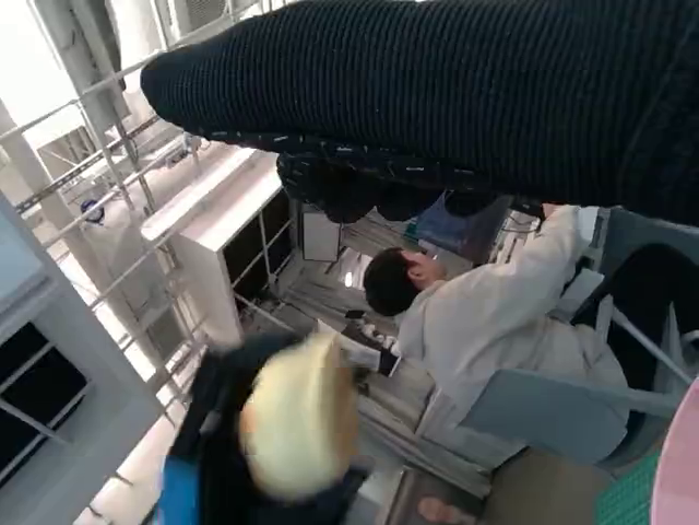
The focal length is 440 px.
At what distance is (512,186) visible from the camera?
0.07 meters

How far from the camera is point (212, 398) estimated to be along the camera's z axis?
20.4 cm

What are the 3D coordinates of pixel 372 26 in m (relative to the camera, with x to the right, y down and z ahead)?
(0.004, -0.039, 0.073)

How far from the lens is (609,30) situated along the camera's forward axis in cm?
6.2

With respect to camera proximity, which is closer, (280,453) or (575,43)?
(575,43)

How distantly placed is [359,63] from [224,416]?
0.582 ft

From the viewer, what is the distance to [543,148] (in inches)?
2.74

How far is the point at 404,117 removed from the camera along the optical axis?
0.242ft

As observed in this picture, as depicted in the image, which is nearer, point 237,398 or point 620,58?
point 620,58

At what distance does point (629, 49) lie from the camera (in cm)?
6.1

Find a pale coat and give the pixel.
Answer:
[492,317]

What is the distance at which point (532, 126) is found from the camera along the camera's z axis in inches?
2.70

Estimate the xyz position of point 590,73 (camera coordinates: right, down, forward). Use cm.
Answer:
(3.5, -2.7, 6.4)

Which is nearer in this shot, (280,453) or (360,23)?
(360,23)

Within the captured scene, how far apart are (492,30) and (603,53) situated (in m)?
0.02

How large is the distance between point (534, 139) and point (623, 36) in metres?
0.02

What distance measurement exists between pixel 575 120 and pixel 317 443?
0.14m

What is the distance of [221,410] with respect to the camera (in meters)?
0.20
